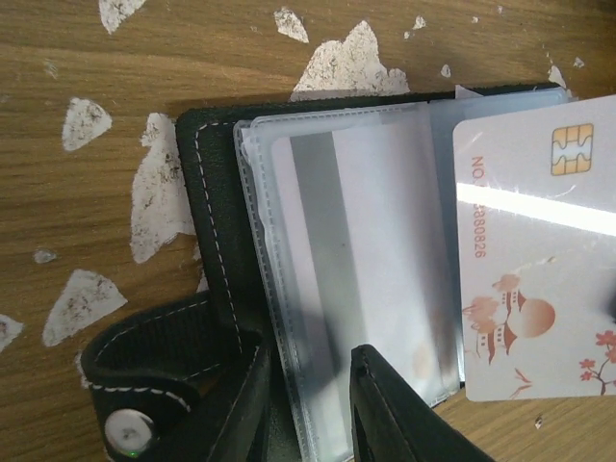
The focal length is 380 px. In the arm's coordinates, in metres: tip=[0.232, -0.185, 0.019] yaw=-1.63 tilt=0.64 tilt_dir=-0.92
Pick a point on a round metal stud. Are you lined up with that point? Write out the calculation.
Round metal stud: pixel (129, 428)
Where the gripper would land if lowered straight down: (305, 367)
Error right in the image ≈ -0.041 m
Error up in the image ≈ -0.004 m
Image right, in the arm's axes = (cos(yaw), sin(yaw)) = (cos(-1.63), sin(-1.63)) = (-0.059, -0.998)
Image up, in the arm's axes = (-sin(yaw), cos(yaw)) = (0.998, -0.059)
Move = error right × image right + error up × image up = -0.041 × (-0.059, -0.998) + (-0.004) × (0.998, -0.059) = (-0.002, 0.041) m
Goal = tip + move = (0.232, -0.185) + (-0.002, 0.041) = (0.230, -0.144) m
Distance to move = √((-0.002)² + 0.041²) = 0.041 m
Lined up (within 0.02 m)? 0.041 ≥ 0.02, so no
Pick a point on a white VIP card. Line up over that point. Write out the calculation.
White VIP card: pixel (535, 170)
Where the gripper would land if lowered straight down: (305, 367)
Error right in the image ≈ 0.049 m
Error up in the image ≈ 0.049 m
Image right, in the arm's axes = (cos(yaw), sin(yaw)) = (cos(-1.63), sin(-1.63)) = (-0.059, -0.998)
Image up, in the arm's axes = (-sin(yaw), cos(yaw)) = (0.998, -0.059)
Move = error right × image right + error up × image up = 0.049 × (-0.059, -0.998) + 0.049 × (0.998, -0.059) = (0.046, -0.052) m
Goal = tip + move = (0.232, -0.185) + (0.046, -0.052) = (0.278, -0.237) m
Distance to move = √(0.046² + (-0.052)²) = 0.069 m
Lined up already (within 0.02 m)? 0.069 ≥ 0.02, so no
